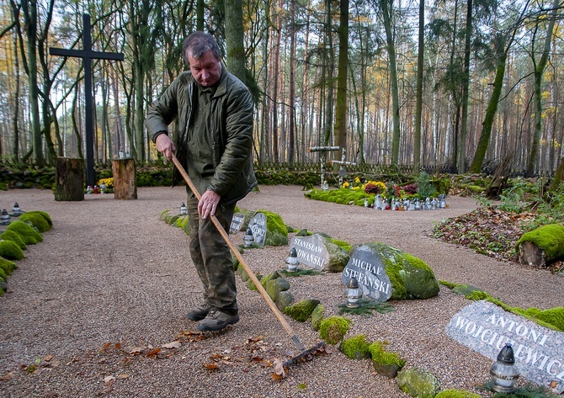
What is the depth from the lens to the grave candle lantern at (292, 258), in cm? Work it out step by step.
Opposite edges: (292, 247), (292, 272)
True size across the view ≈ 24.0 cm
Size in pixels = 272 − 247 = 25 px
Focal length ≈ 400 px
Distance = focal length × true size / size in pixels = 400 × 24.0 / 25 = 384.0 cm
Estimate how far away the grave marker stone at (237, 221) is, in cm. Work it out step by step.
Opposite edges: (240, 212), (234, 233)
True size across the view ≈ 33.3 cm
Size in pixels = √((240 − 234)² + (233 − 212)²) = 22 px
Distance = focal length × true size / size in pixels = 400 × 33.3 / 22 = 605.5 cm
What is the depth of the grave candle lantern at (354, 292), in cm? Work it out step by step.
Opposite edges: (353, 276), (353, 307)
True size across the view ≈ 22.0 cm
Size in pixels = 307 − 276 = 31 px
Distance = focal length × true size / size in pixels = 400 × 22.0 / 31 = 283.9 cm
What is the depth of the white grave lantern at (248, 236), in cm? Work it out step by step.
Opposite edges: (248, 227), (248, 247)
True size across the view ≈ 26.1 cm
Size in pixels = 247 − 227 = 20 px
Distance = focal length × true size / size in pixels = 400 × 26.1 / 20 = 522.0 cm
